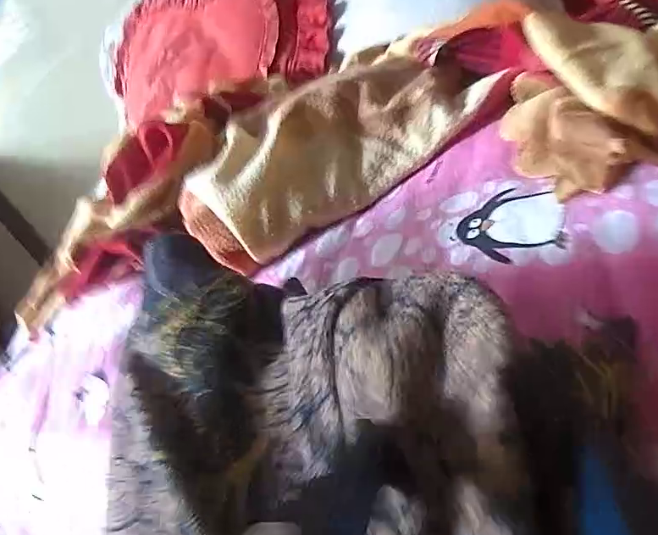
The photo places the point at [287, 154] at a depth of 0.298 m.
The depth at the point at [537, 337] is 0.179 m.
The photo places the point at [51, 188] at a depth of 1.542 m.
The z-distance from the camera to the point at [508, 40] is 0.289 m.
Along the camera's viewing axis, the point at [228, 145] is 0.324 m out.
